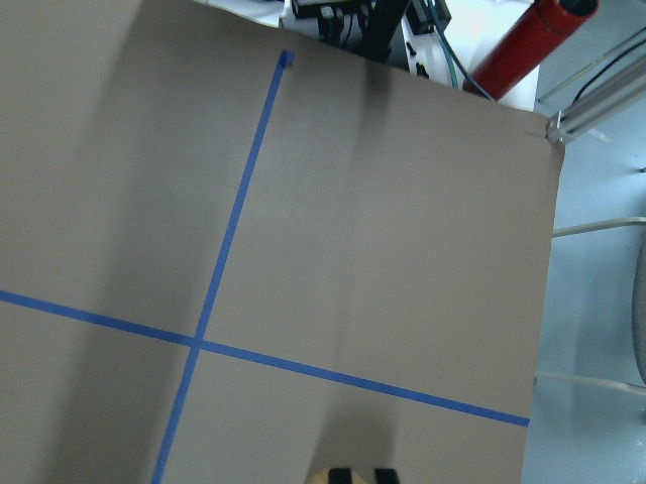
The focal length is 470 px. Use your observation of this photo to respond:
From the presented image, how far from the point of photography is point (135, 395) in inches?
18.95

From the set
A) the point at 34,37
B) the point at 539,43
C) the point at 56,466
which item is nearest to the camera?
the point at 56,466

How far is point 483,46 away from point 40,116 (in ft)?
2.11

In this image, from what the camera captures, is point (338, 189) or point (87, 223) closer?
point (87, 223)

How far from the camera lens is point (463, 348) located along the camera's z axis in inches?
21.88

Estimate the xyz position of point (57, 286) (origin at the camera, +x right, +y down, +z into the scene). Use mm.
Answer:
(-279, 49, 487)

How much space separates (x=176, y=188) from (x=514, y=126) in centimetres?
44.6

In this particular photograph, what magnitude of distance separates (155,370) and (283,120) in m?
0.32

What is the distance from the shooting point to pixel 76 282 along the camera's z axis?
49.1 centimetres

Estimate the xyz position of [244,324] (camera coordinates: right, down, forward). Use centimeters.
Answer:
(-8.8, 9.3, 51.5)

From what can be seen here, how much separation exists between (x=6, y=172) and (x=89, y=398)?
257 mm

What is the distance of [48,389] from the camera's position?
1.534ft

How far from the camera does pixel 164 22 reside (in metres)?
0.57

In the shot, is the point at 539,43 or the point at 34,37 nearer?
the point at 34,37

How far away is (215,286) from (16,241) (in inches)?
8.29

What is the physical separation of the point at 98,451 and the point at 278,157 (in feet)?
1.20

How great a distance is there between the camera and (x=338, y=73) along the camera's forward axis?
0.60m

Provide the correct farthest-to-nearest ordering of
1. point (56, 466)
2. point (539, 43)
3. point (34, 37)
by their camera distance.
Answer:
point (539, 43) > point (34, 37) > point (56, 466)

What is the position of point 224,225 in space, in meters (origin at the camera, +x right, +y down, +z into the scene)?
(-0.114, -0.017, 0.533)

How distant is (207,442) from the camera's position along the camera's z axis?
0.49m

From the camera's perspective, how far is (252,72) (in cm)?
57.6

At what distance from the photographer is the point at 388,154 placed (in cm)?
58.8
